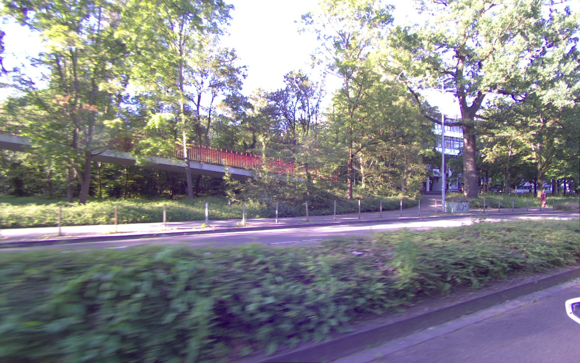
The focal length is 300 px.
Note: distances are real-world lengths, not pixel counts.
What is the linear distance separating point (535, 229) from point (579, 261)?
2.72 ft

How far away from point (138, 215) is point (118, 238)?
12.4ft

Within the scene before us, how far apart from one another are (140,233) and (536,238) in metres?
10.6

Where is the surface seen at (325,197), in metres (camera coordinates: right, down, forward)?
(2.36, 0.94, 21.16)

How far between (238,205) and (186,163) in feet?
18.8

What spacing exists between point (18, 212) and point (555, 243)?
54.0 feet

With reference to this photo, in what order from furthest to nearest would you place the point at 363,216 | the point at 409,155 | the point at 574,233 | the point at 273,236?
the point at 409,155 > the point at 363,216 > the point at 273,236 > the point at 574,233

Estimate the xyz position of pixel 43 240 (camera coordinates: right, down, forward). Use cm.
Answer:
(-731, 160, 873)

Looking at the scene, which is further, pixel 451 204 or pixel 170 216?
pixel 451 204

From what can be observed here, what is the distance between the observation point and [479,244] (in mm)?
4729

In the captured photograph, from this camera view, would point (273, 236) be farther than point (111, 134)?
No

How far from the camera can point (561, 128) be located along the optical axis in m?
23.8

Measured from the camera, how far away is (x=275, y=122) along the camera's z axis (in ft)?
98.6

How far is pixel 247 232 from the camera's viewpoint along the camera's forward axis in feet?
34.3

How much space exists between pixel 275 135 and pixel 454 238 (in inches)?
1199

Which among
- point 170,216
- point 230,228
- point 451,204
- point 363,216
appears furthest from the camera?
point 451,204

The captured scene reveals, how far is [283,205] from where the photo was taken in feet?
52.8

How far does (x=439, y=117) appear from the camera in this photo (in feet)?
75.1

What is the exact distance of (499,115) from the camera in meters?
26.8

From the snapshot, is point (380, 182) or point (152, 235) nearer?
point (152, 235)

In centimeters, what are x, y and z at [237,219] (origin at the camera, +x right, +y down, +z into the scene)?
(-255, 159, 1378)

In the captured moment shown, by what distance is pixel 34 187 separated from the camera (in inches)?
910

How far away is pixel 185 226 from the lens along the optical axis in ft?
37.2
